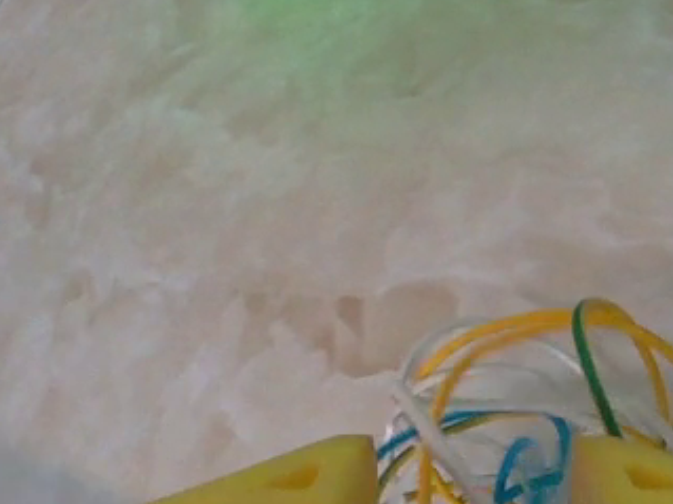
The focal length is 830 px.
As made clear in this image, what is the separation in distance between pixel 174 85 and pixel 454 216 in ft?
0.55

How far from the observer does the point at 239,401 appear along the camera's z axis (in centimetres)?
23.3

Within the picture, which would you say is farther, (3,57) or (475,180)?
(3,57)

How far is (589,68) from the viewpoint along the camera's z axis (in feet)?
0.67

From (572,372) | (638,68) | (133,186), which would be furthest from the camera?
(133,186)

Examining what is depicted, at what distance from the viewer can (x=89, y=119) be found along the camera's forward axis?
0.37 meters

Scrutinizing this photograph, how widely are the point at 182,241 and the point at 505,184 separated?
0.399 feet

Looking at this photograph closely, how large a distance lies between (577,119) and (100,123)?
0.752 feet

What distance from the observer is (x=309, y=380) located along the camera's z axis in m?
0.22

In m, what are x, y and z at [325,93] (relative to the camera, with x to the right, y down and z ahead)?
(-0.003, -0.052, 0.272)

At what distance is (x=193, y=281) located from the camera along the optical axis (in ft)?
0.89

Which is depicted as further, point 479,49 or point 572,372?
point 479,49

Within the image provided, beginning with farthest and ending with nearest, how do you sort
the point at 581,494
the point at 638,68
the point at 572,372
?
the point at 638,68 → the point at 572,372 → the point at 581,494

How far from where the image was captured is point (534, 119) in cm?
20.8

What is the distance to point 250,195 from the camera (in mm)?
273

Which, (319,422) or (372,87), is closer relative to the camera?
(319,422)

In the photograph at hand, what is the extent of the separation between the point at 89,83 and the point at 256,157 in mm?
145

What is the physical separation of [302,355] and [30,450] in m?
0.11

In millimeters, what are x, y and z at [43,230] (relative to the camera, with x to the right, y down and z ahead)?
(-114, -10, 349)

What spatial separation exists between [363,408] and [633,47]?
4.38 inches

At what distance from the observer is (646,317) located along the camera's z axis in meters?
0.17

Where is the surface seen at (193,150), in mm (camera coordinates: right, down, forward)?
(-50, -37, 307)

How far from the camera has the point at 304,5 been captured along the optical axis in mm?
306
